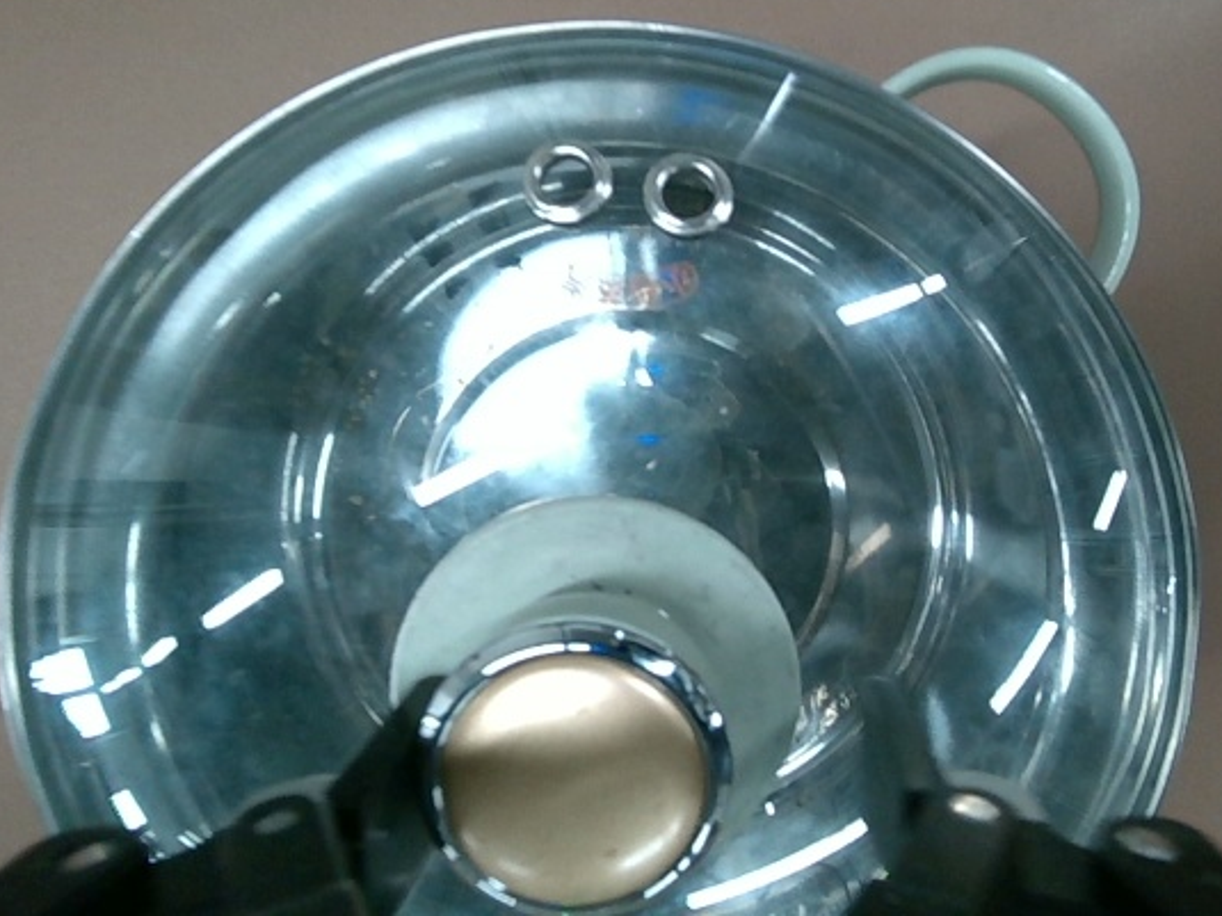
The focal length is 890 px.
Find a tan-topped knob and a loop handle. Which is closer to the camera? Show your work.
Tan-topped knob: pixel (579, 777), depth: about 12.5 cm
Loop handle: pixel (1076, 122), depth: about 22.5 cm
Depths: 12.5 < 22.5
Closer to the camera: tan-topped knob
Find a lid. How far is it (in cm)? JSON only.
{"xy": [663, 346], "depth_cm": 19.5}
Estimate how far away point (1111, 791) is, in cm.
18.0
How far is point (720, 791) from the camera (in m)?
0.13
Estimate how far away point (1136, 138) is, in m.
0.31
